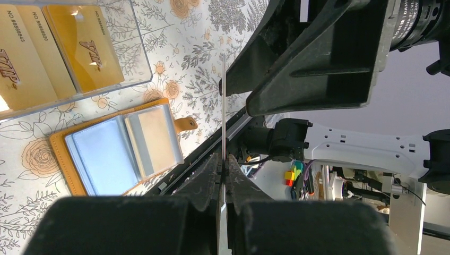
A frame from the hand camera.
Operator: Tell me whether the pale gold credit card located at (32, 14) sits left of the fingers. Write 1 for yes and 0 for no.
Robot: 1
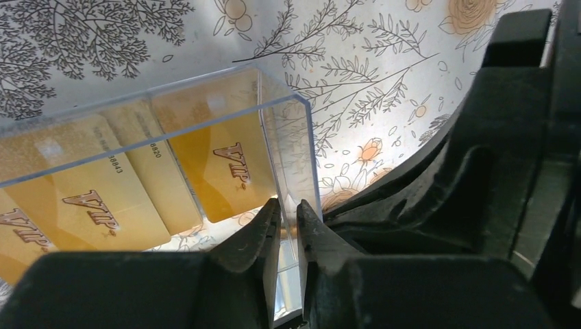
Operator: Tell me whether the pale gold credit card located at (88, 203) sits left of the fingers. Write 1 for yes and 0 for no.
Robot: 1
